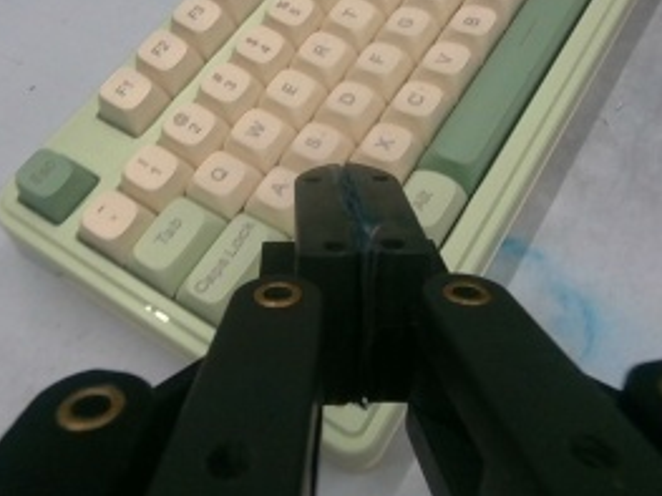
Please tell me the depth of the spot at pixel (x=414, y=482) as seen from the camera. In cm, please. about 14.6 centimeters
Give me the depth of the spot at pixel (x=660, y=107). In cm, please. about 19.2 centimeters
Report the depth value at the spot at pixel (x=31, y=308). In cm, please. about 18.5 centimeters
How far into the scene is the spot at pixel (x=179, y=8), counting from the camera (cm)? about 18.8 centimeters
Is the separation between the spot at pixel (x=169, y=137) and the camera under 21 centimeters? yep
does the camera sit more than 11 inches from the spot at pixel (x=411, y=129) nope
